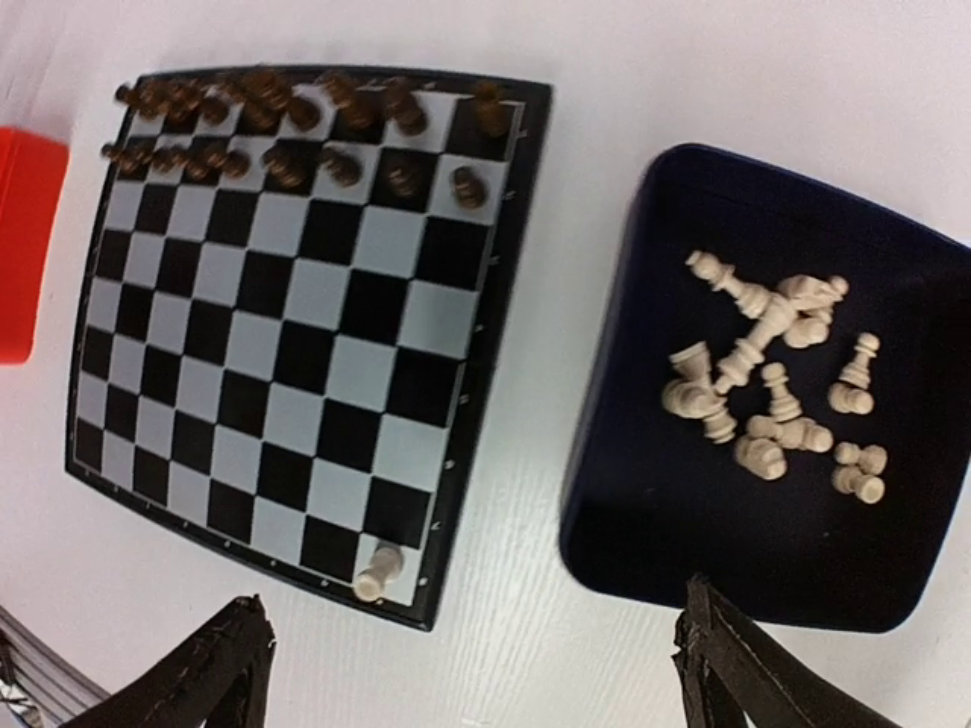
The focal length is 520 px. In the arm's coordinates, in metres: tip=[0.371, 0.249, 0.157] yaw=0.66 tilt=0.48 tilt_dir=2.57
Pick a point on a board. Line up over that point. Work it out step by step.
Board: at (305, 304)
Going straight down, the gripper lands at: (526, 467)
Error right in the picture: about -0.107 m
Error up in the picture: about 0.082 m
Picture right, in the arm's axes = (cos(yaw), sin(yaw)) = (cos(0.66), sin(0.66)) = (0.790, 0.613)
Picture up, in the arm's axes = (-sin(yaw), cos(yaw)) = (-0.613, 0.790)
Move = error right * picture right + error up * picture up = -0.107 * (0.790, 0.613) + 0.082 * (-0.613, 0.790) = (-0.135, -0.001) m
Target = tip + move = (0.371, 0.249) + (-0.135, -0.001) = (0.236, 0.248) m
Length of the move = sqrt((-0.135)^2 + (-0.001)^2) = 0.135 m
Lined up before the move (within 0.02 m)? 0.135 >= 0.02, so no
